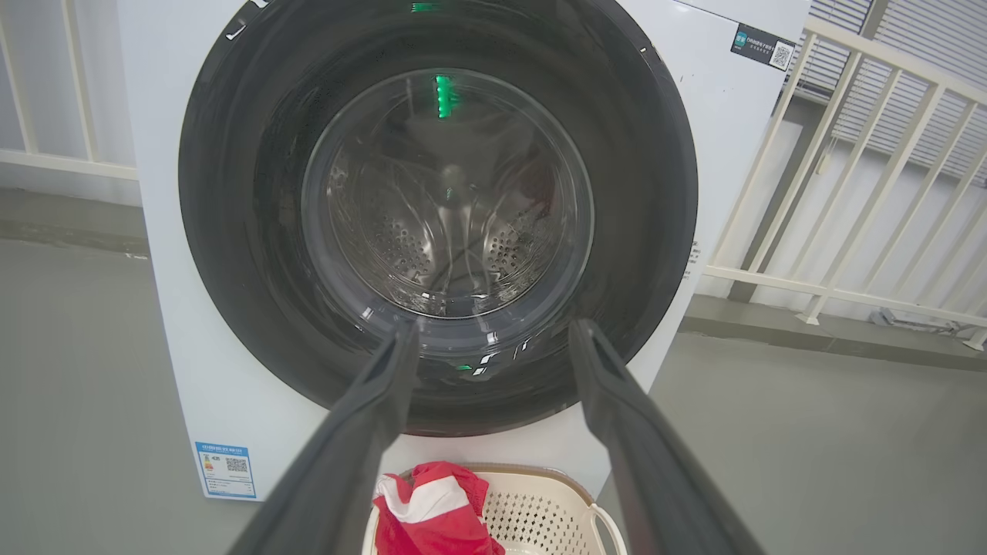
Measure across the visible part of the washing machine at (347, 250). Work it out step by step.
Real size ≈ 61.8 cm
Endpoints: (151, 250), (709, 250)
Size in the image = 709 − 151 = 558 px
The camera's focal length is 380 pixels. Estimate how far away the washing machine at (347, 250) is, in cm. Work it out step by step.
Depth = focal length × real size ÷ size in the image = 380 × 61.8 ÷ 558 = 42.1 cm
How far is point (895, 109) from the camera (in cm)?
137.3
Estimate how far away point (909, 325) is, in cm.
182.3
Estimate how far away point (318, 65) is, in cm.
31.3
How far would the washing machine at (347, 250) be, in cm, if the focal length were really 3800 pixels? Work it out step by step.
Depth = focal length × real size ÷ size in the image = 3800 × 61.8 ÷ 558 = 420.9 cm
